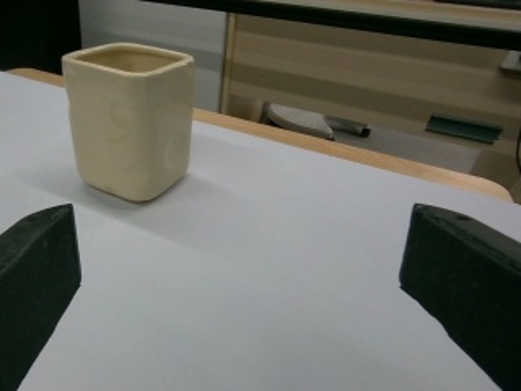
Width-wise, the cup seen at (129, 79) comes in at 9.4cm.
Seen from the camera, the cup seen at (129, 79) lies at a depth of 23.0cm.
